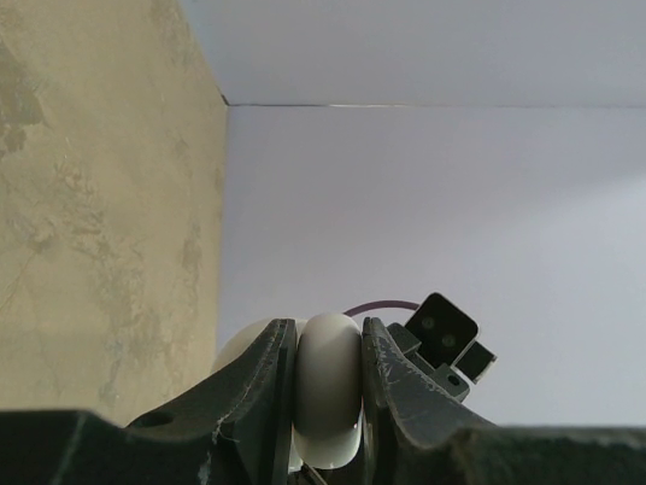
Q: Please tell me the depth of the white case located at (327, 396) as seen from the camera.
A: 0.127 metres
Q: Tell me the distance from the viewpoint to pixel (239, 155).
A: 0.874 metres
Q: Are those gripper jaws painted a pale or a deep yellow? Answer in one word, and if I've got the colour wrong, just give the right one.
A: Black
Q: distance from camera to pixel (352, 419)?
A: 0.129 metres
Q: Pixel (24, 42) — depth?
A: 0.306 metres
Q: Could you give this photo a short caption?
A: Smooth rounded object between gripper jaws
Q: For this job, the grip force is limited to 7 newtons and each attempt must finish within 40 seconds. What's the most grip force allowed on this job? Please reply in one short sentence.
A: The grip force is limited to 7 newtons.
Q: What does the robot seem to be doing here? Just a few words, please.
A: Gripping a rounded object
